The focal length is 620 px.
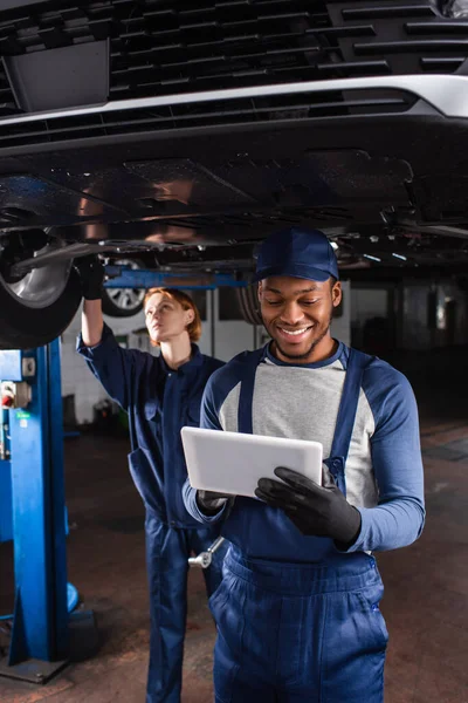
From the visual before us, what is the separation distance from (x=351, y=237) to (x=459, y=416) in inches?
277

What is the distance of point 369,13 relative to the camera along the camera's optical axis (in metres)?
0.86

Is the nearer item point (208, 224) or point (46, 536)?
point (208, 224)

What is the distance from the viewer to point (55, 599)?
2.55 meters

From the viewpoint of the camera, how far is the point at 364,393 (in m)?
1.31

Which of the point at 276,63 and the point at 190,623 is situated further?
the point at 190,623

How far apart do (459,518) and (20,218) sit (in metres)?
3.81

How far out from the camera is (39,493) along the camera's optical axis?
8.36 feet

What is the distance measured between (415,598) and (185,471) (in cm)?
170

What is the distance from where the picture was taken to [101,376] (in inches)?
91.1

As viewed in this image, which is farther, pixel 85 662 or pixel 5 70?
pixel 85 662

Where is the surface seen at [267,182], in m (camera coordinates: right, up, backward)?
(0.06, 0.31, -1.14)

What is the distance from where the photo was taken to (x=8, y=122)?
1043mm

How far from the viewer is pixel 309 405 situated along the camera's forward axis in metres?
1.35

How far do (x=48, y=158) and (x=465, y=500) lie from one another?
450 centimetres

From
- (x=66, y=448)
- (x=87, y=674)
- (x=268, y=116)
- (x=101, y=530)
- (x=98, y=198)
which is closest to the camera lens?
(x=268, y=116)

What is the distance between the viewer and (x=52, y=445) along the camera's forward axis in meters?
2.60

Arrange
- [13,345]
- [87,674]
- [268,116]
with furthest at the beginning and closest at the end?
[87,674] > [13,345] > [268,116]

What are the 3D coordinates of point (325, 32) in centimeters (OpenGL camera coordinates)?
(13, 45, -88)

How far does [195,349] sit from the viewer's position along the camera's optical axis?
2336mm

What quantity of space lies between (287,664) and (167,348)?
4.22ft

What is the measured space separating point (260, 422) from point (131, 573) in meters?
2.41

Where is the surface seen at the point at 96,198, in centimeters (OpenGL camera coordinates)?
(-29, 32, -129)
